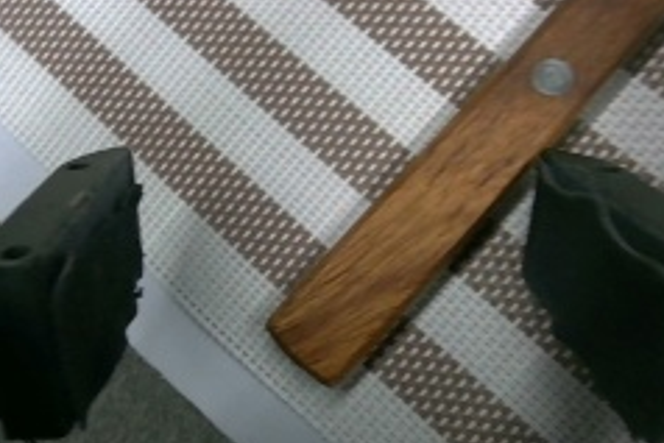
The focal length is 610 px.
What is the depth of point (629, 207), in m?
0.08
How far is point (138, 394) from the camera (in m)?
0.80
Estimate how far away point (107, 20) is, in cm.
11.5
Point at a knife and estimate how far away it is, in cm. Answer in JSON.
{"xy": [352, 296], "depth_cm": 10.2}
